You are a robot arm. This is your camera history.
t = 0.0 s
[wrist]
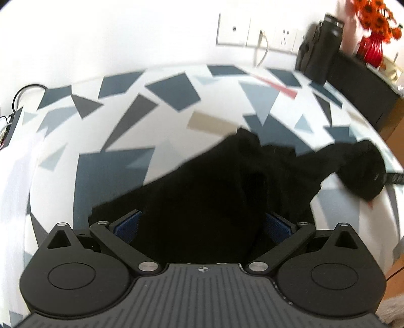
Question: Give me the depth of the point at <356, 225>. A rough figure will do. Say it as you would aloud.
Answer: Nineteen centimetres

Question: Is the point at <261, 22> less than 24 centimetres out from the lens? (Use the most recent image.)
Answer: No

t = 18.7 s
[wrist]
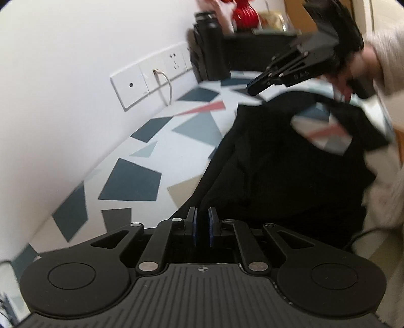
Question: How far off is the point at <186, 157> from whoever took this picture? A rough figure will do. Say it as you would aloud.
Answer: Thirty-two centimetres

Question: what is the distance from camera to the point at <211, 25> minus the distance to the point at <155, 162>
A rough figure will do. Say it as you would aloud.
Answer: Ten centimetres

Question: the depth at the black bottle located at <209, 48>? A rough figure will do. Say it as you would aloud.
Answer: Forty-eight centimetres

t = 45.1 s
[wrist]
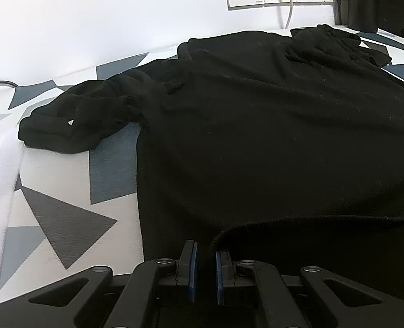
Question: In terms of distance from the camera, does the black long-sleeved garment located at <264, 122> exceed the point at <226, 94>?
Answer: No

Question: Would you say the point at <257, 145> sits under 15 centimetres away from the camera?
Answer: No

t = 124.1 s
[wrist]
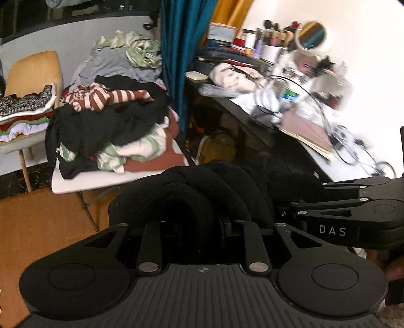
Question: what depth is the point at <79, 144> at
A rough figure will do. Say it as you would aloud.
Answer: Fifty-one centimetres

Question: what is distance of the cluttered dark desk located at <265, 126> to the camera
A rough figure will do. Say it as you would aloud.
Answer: Sixty centimetres

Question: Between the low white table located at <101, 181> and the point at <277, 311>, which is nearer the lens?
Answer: The point at <277, 311>

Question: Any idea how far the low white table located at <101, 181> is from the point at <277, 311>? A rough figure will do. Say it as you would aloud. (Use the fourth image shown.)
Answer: Sixty-five centimetres

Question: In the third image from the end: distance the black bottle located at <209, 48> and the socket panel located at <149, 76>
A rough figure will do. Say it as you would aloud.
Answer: Twenty-one centimetres

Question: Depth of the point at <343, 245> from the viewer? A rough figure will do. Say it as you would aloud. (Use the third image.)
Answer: Seventeen centimetres

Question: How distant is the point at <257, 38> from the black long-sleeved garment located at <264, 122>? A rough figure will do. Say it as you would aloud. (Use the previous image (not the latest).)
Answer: Twenty-nine centimetres

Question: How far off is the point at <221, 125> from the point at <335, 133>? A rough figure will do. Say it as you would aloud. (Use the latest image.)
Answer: Sixty-four centimetres

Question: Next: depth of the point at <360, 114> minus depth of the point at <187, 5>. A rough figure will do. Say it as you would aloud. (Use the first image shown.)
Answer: Nine centimetres

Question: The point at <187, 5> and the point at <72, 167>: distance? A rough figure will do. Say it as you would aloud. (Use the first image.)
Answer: Forty centimetres

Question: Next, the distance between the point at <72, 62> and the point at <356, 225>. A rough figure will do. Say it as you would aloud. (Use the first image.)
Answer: Sixty-five centimetres

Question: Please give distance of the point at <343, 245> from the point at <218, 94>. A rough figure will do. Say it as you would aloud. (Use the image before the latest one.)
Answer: Twenty-three centimetres

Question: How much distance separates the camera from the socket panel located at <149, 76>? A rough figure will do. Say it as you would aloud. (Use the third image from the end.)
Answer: Forty-two centimetres

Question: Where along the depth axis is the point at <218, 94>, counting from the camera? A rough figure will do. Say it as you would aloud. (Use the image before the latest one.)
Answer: Thirty-four centimetres

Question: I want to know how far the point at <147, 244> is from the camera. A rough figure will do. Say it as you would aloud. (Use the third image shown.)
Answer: Nineteen centimetres

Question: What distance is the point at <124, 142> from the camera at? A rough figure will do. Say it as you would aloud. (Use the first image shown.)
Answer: Twenty-five centimetres

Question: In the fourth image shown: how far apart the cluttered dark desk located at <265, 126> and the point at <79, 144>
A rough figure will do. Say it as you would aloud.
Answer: Sixty-one centimetres

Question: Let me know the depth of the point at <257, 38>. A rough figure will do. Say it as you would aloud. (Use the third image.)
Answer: Fifty centimetres

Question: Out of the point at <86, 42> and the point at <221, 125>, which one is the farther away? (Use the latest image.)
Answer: The point at <86, 42>

